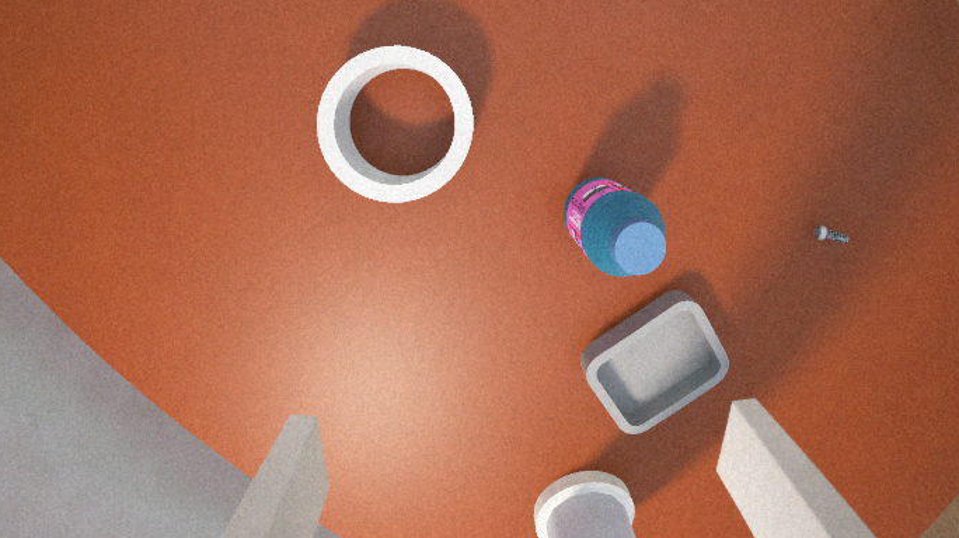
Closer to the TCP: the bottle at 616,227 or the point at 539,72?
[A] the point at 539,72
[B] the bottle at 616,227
B
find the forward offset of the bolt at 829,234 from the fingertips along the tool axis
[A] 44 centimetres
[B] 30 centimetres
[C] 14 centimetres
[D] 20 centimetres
B
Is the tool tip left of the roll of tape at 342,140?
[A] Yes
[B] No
B
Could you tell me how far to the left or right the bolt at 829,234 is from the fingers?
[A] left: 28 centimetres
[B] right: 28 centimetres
B
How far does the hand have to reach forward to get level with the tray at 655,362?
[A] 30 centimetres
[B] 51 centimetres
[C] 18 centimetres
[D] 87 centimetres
A
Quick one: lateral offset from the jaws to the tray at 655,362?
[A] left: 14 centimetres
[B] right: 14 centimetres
B
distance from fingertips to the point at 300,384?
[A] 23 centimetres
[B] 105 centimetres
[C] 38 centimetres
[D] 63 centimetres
C
